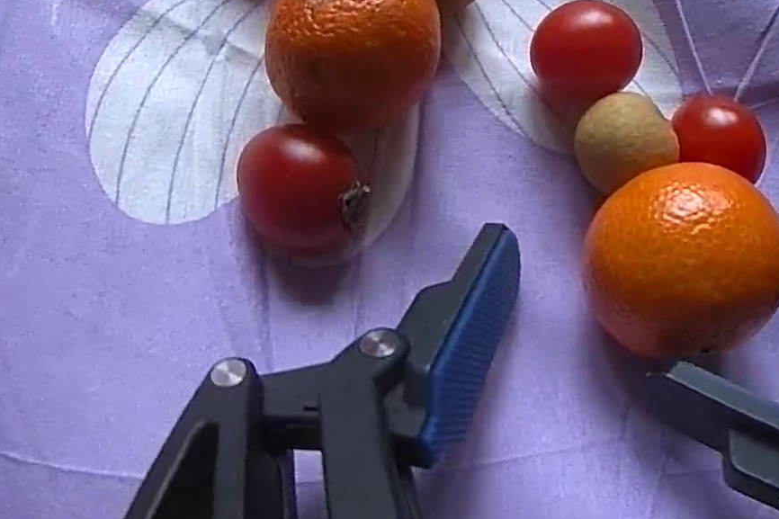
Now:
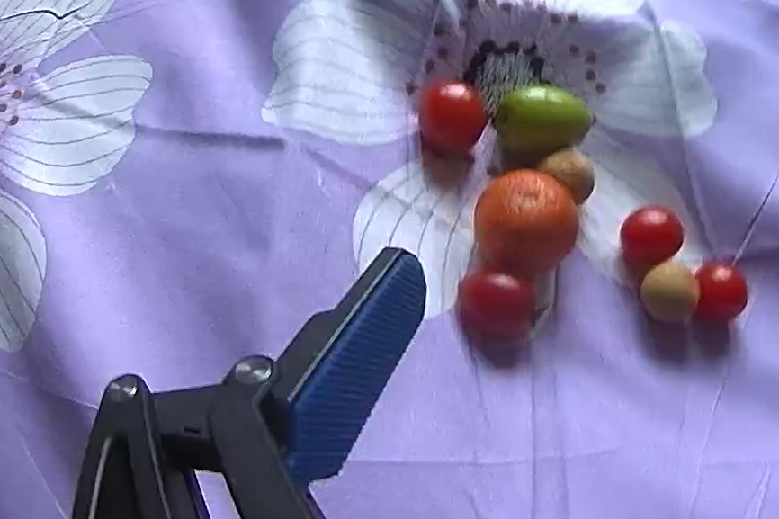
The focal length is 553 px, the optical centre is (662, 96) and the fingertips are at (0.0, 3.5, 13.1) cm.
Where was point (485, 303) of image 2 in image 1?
[270, 190]
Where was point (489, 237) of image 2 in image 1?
[280, 66]
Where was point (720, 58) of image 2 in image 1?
out of view
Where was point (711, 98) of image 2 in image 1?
out of view
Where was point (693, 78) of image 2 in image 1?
out of view
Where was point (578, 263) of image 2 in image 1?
[460, 108]
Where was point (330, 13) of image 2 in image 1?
out of view
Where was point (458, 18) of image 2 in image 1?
out of view
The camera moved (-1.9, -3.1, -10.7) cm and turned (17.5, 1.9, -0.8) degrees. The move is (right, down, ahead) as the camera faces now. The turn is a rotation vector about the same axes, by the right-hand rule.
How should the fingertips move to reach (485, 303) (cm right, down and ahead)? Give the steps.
Match in image 1: (270, 190)
Lens distortion: too large to triangulate
Depth ≈ 18.2 cm
Right of the camera ≈ -6.4 cm
Down from the camera ≈ 7.5 cm
From the fingertips = (right, down, depth) - fingertips = (-6.4, 7.5, 18.2) - (0.0, 3.5, 13.1) = (-6.4, 4.0, 5.1) cm
Would closing now pinch that exact spot? no
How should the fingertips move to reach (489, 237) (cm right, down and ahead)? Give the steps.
Match in image 1: (280, 66)
Lens distortion: too large to triangulate
Depth ≈ 19.6 cm
Right of the camera ≈ -6.5 cm
Down from the camera ≈ 5.3 cm
From the fingertips = (right, down, depth) - fingertips = (-6.5, 5.3, 19.6) - (0.0, 3.5, 13.1) = (-6.5, 1.8, 6.5) cm
Would closing now pinch that exact spot? no
